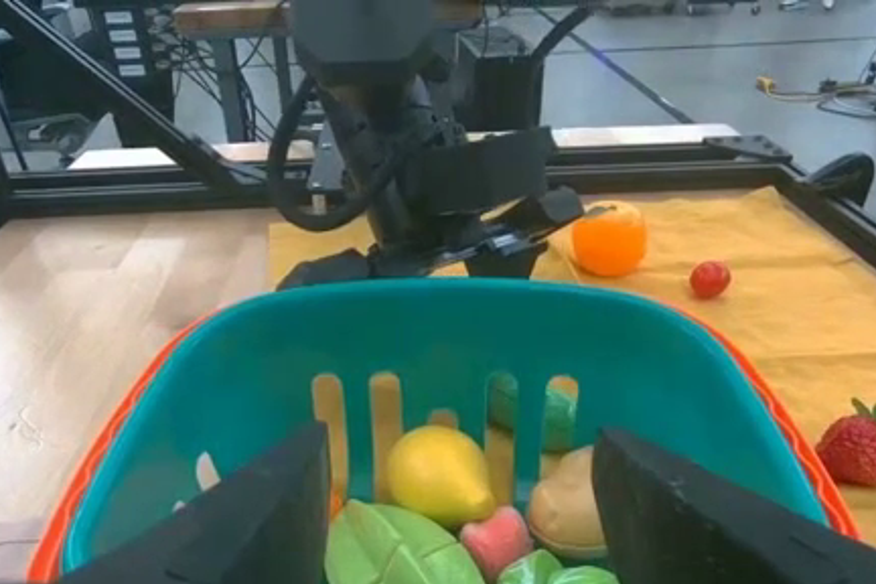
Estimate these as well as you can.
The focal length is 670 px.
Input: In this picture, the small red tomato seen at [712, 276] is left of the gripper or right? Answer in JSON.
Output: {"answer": "right"}
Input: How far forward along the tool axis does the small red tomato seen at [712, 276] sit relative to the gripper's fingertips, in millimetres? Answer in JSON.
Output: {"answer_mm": 336}
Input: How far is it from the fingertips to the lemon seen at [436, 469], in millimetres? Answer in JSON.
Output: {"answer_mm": 170}
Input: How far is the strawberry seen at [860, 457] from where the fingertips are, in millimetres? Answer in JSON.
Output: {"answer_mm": 283}
